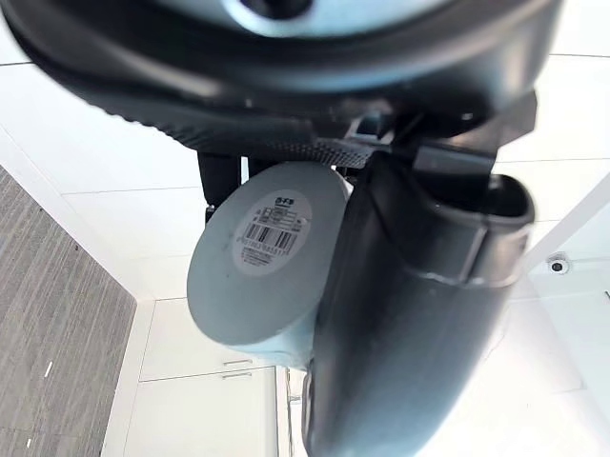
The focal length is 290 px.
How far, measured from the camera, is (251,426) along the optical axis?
127.2cm

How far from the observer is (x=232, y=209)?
0.405 ft

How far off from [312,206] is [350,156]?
23 mm

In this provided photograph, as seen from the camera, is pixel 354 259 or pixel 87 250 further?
pixel 87 250

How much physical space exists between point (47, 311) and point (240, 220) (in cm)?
135.6

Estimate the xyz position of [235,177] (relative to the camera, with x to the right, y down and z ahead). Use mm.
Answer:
(-38, -29, 136)

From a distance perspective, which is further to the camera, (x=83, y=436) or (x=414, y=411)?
(x=83, y=436)

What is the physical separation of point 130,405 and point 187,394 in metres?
0.258

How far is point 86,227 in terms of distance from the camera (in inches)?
45.64

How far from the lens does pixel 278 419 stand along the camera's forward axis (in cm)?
125.3

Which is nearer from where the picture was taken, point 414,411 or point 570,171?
point 414,411

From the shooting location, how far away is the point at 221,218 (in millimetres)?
125

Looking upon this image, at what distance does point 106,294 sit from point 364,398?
5.511ft

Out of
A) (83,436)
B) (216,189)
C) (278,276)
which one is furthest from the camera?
(83,436)

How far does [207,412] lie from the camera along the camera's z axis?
4.300ft

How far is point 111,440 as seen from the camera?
125.6 centimetres

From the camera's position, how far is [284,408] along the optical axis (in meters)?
1.273

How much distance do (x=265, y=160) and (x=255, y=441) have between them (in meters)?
1.453

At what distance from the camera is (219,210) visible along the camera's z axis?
12.8 centimetres

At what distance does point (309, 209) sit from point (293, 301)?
3.4cm

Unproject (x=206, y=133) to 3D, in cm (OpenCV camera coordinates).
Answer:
(-2.8, -2.6, 7.2)

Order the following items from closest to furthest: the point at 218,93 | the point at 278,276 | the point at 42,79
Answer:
the point at 218,93 < the point at 278,276 < the point at 42,79

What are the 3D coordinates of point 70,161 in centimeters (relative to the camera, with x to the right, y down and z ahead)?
(-78.5, -24.8, 92.2)
